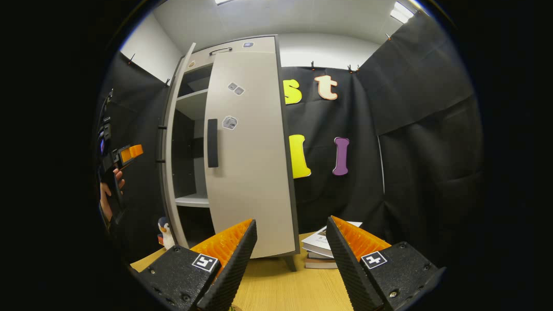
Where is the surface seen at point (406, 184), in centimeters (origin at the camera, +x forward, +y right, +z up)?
(70.5, 82.8, -19.5)

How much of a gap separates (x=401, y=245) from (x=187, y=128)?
0.90m

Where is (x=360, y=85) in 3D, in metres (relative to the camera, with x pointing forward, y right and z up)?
(0.996, 0.658, 0.661)

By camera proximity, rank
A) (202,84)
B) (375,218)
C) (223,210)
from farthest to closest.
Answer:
(375,218)
(202,84)
(223,210)

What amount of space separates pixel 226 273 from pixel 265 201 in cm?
35.1

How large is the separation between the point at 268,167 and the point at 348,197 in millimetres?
800

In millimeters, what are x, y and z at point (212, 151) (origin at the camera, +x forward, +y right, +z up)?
(384, -166, 14)

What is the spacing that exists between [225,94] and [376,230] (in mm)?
1401

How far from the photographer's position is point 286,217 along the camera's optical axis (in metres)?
0.41

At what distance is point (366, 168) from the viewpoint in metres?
0.96

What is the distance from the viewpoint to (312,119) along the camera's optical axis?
0.97 m

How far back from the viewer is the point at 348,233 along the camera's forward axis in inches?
4.05

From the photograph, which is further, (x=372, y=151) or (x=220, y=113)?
(x=372, y=151)

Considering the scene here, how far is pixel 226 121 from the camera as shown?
0.41 m

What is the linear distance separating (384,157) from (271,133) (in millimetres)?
914

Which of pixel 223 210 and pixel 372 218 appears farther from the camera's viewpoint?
pixel 372 218

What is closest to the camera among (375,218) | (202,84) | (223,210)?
(223,210)

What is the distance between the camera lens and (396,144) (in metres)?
0.78

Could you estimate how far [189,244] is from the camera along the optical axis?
46.1 centimetres

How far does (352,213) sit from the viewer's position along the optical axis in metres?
0.95

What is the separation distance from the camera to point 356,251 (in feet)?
0.25

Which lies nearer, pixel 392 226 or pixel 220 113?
pixel 220 113

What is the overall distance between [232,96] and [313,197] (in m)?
0.81
